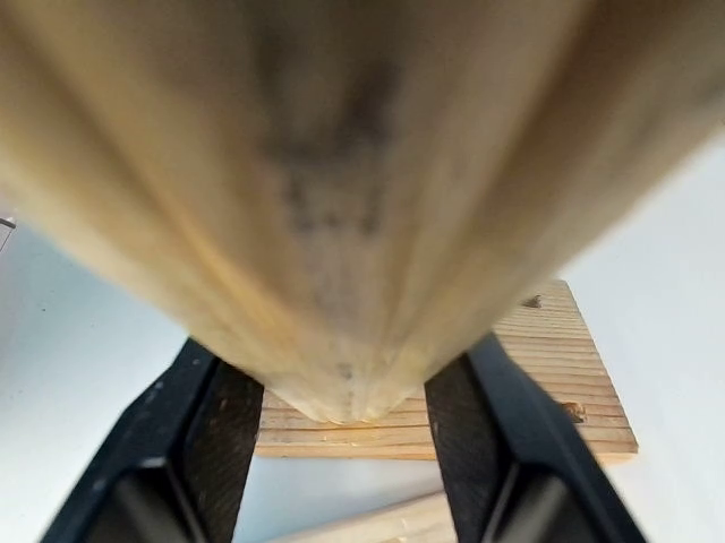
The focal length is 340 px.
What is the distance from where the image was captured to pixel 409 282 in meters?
0.057

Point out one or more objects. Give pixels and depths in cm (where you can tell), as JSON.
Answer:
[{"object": "seat board", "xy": [546, 382]}, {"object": "white bench", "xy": [68, 375]}, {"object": "thick leg", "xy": [341, 170], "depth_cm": 4.4}]

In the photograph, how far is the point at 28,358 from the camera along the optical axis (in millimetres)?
205

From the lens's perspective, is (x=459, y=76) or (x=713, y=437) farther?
(x=713, y=437)

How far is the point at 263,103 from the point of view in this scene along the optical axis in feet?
0.131

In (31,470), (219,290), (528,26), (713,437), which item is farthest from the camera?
(713,437)

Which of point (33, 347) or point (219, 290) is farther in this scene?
point (33, 347)

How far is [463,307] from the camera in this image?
6.3 centimetres

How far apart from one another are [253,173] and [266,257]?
0.044 feet

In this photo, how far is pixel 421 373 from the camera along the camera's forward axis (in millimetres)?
75

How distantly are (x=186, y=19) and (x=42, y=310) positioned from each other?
0.866ft

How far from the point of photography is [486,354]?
0.068 meters

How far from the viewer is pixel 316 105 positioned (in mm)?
40

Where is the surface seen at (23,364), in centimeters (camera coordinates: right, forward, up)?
(-19.6, 20.2, -4.4)

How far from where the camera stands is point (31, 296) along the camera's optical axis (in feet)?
0.737

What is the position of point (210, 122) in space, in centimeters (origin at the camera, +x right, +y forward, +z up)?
(-1.7, 4.1, 2.0)

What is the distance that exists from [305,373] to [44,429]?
204 millimetres
